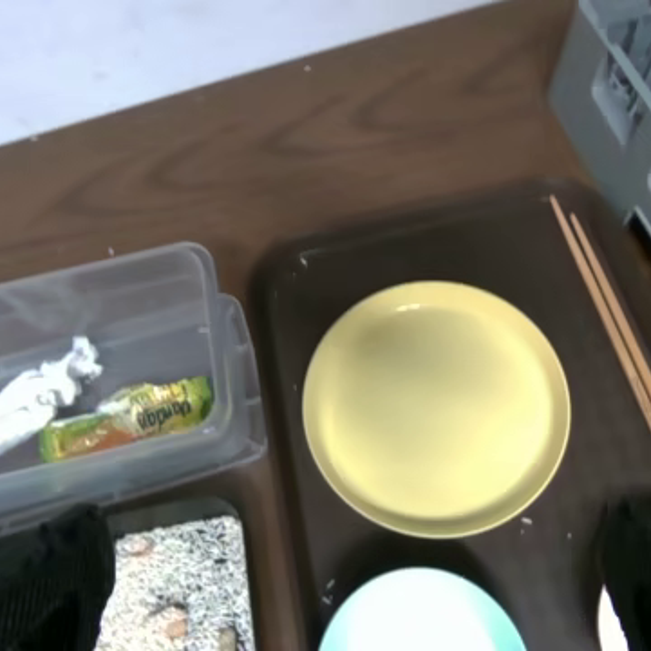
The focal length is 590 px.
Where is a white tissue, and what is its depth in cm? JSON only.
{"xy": [44, 389], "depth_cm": 42.3}
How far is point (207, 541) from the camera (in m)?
0.400
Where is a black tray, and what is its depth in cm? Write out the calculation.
Position in the image: (485, 241)
Edge pixels: (430, 209), (505, 607)
Apparent span = √((505 − 430)² + (607 − 209)²) = 405 px
True span ≈ 30.2 cm
Distance = focal length × true span ÷ apparent span = 590 × 30.2 ÷ 405 = 44.0 cm
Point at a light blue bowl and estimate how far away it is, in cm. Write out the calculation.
Position in the image: (416, 608)
Edge pixels: (340, 609), (501, 609)
Apparent span = 501 − 340 = 161 px
True span ≈ 9.2 cm
Distance = focal length × true span ÷ apparent span = 590 × 9.2 ÷ 161 = 33.7 cm
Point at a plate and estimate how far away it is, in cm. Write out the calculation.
Position in the image: (438, 413)
Edge pixels: (302, 410), (568, 410)
Apparent span = 568 − 302 = 266 px
True span ≈ 18.3 cm
Distance = focal length × true span ÷ apparent span = 590 × 18.3 ÷ 266 = 40.6 cm
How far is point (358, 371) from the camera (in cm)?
43.8
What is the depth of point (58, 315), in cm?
43.1
